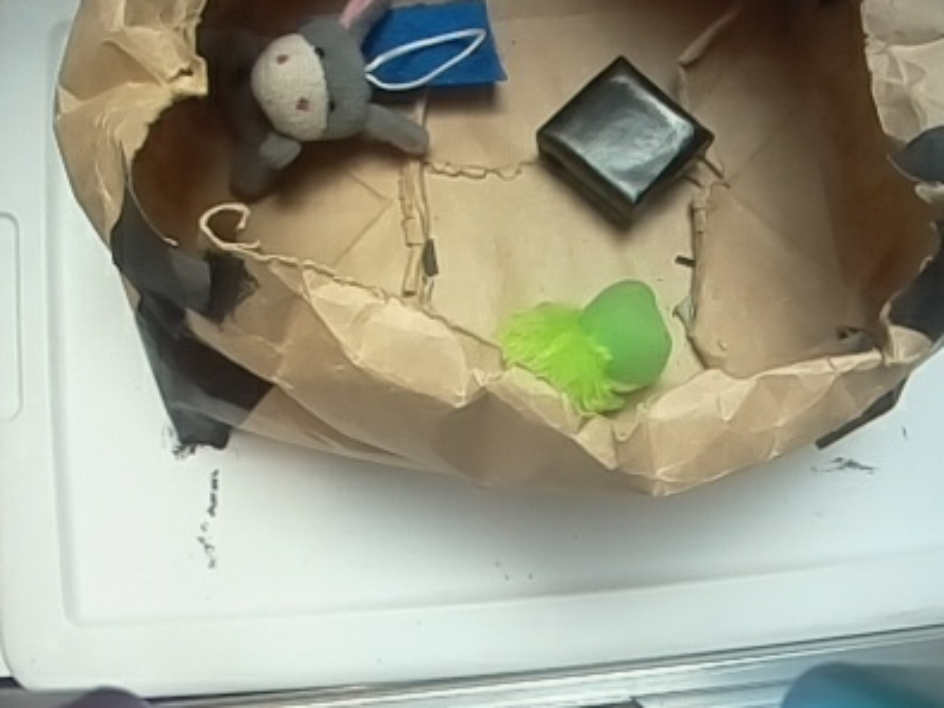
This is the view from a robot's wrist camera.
Q1. If the picture were mirrored top-to-bottom, would the sponge then sit nearer the bottom edge than the green plush toy at 599,342?
A1. yes

Q2. Gust hitting the donkey toy at 306,89 on its centre-facing side: would it move right or left in the photo?
A2. left

Q3. Would pulling the donkey toy at 306,89 to the right bring it closer to the centre of the photo?
A3. yes

Q4. To list the green plush toy at 599,342 after the sponge when naming things across the image from one edge to the other, which edge, right or left, do you begin at?
A4. left

Q5. Taking image rows numbered from the top, is the row of the sponge minus the row of the green plush toy at 599,342 negative or positive?
A5. negative

Q6. If this photo were rotated a full 360 degrees, would the green plush toy at 599,342 end up to the left or right of the sponge?
A6. right

